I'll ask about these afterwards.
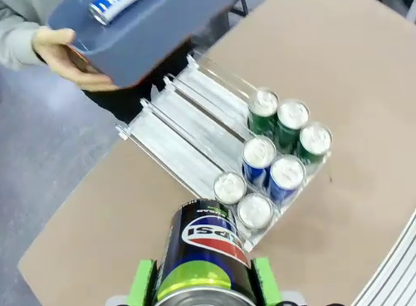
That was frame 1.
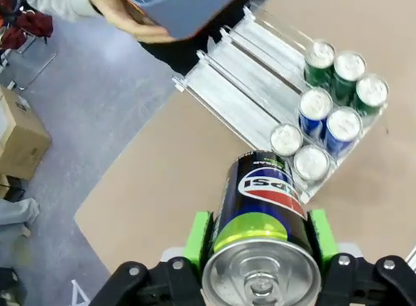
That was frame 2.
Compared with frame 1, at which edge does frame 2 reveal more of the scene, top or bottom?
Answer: Bottom.
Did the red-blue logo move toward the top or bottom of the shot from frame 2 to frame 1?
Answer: Bottom.
